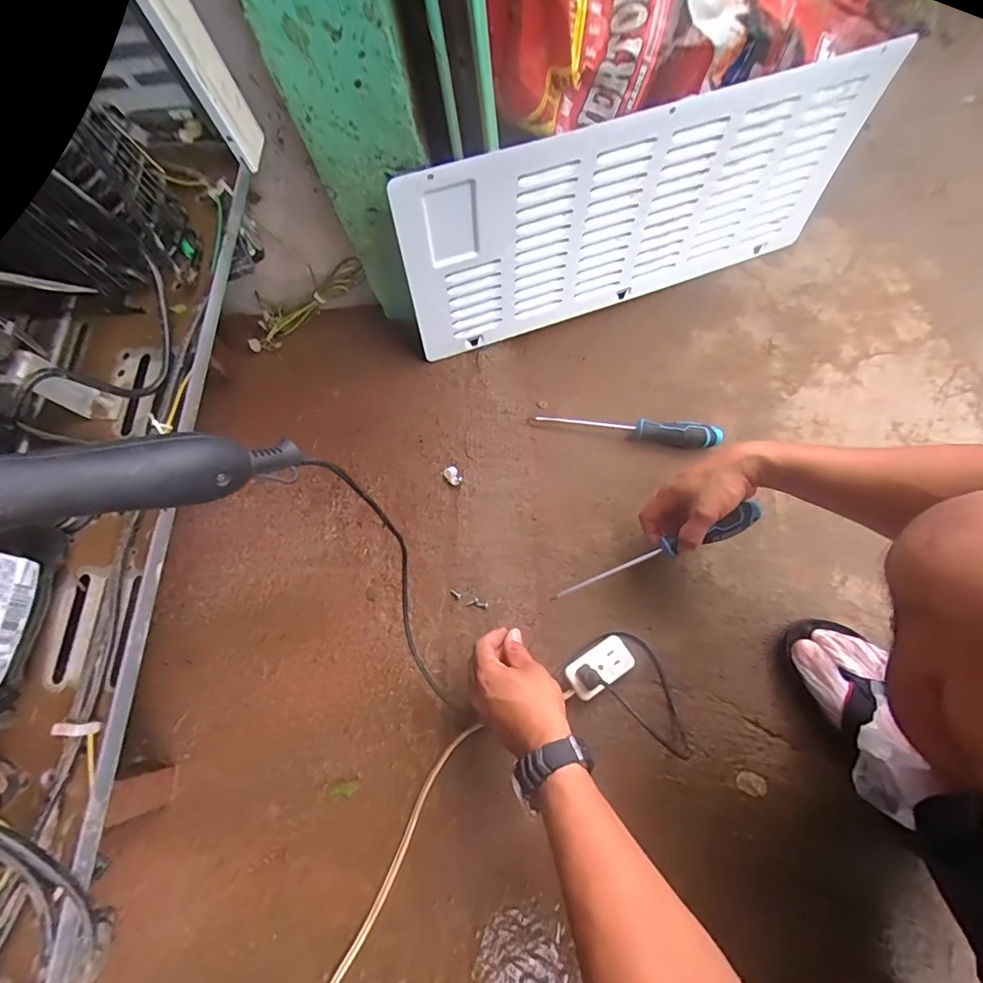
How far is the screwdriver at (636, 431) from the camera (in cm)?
65.6
